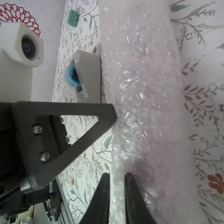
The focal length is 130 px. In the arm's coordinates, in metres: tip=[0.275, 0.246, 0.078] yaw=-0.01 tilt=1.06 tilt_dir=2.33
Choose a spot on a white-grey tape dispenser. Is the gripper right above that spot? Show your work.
White-grey tape dispenser: pixel (87, 77)
Spot straight below the gripper: (121, 180)
Error right in the picture ~ -0.132 m
Error up in the picture ~ 0.137 m
Picture right, in the arm's axes = (cos(yaw), sin(yaw)) = (cos(-0.01), sin(-0.01)) = (1.000, -0.010)
Picture up, in the arm's axes = (-sin(yaw), cos(yaw)) = (0.010, 1.000)
Move = error right * picture right + error up * picture up = -0.132 * (1.000, -0.010) + 0.137 * (0.010, 1.000) = (-0.131, 0.138) m
Goal = tip + move = (0.275, 0.246) + (-0.131, 0.138) = (0.144, 0.384) m
Length of the move = sqrt((-0.131)**2 + 0.138**2) = 0.190 m
Lined up (within 0.02 m)? 0.190 >= 0.02, so no
